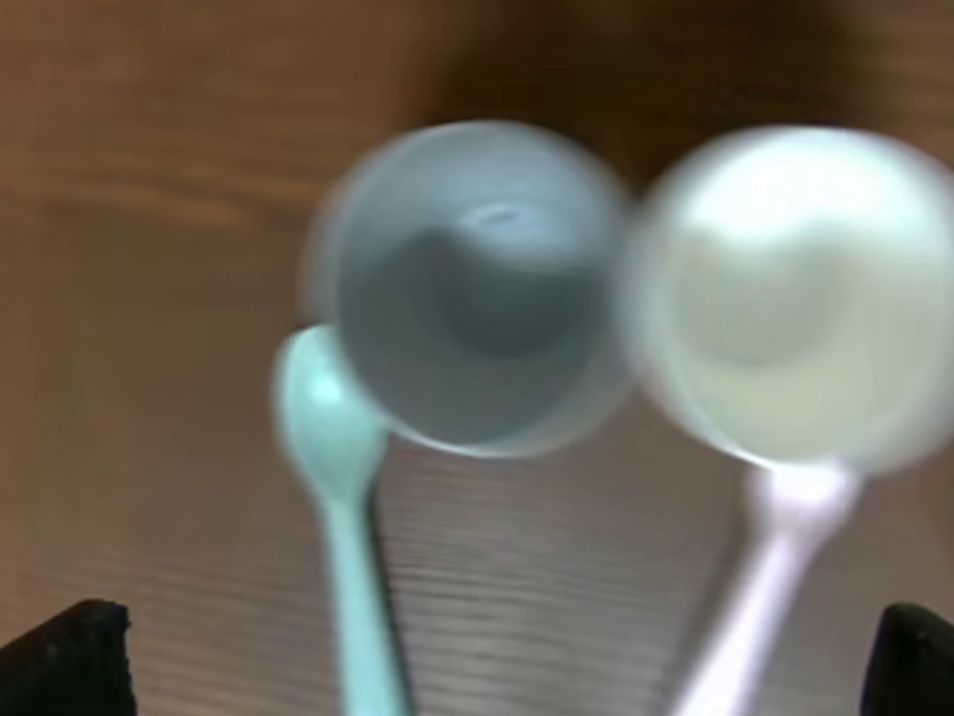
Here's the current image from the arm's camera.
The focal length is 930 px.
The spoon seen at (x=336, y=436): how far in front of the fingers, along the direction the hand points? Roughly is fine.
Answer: approximately 179 mm
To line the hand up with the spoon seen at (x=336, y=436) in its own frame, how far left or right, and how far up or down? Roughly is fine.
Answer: left by 46 mm / down by 89 mm
